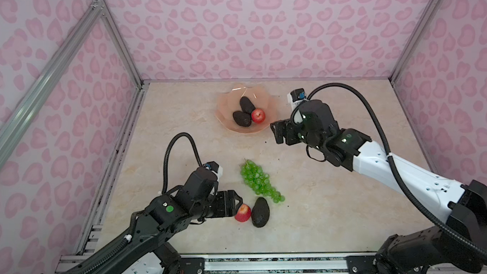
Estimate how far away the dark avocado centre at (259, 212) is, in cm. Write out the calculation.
Physical span ~ 9.4 cm
Edges: (259, 196), (259, 228)
Apparent span = 228 - 196 = 32 px
Focal length ~ 270 px
Distance = focal length * physical span / apparent span = 270 * 9.4 / 32 = 79.3 cm
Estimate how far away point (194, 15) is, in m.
1.020
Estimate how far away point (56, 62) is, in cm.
73.5
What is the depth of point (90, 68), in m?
0.940
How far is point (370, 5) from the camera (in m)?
0.993
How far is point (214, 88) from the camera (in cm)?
121.5
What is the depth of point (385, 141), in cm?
54.2
